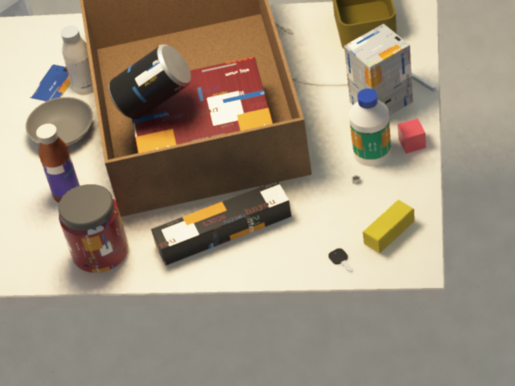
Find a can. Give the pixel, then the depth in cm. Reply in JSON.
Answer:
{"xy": [150, 82], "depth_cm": 204.4}

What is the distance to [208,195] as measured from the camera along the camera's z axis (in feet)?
6.830

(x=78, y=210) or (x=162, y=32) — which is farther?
(x=162, y=32)

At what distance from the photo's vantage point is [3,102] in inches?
90.10

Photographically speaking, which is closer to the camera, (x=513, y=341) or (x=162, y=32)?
(x=162, y=32)

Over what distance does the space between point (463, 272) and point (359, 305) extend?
8.68 inches

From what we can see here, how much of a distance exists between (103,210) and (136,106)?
0.205m

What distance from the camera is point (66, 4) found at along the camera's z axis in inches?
134.70

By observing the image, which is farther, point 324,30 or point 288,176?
point 324,30

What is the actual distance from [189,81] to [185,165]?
135 millimetres

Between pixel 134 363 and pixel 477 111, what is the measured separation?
950mm

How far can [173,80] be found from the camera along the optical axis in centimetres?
203.6

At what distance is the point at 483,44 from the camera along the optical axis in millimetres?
3136

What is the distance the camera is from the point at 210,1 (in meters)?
2.316

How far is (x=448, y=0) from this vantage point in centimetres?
325.4

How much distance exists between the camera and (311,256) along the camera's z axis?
78.07 inches

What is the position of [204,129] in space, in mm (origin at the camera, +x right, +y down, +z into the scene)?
(-81, -97, 2096)

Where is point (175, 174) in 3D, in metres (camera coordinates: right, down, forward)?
(-0.123, -0.027, 2.037)
